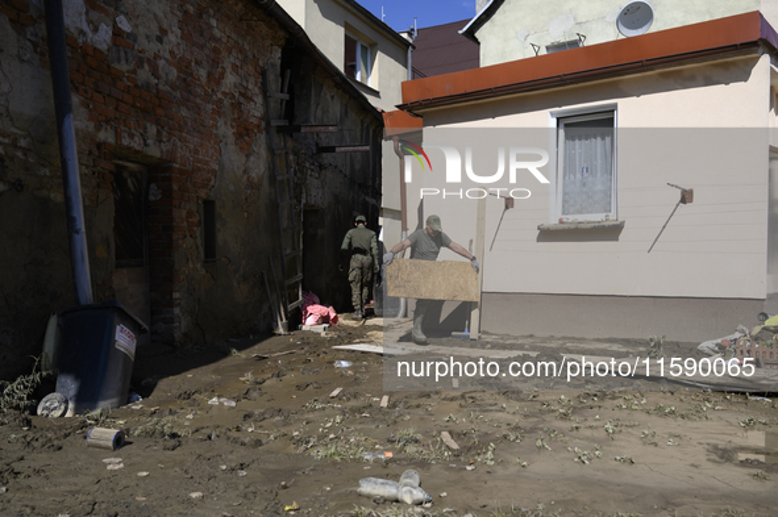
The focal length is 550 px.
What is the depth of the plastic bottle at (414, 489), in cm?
250.7
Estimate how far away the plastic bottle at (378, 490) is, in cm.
257.8
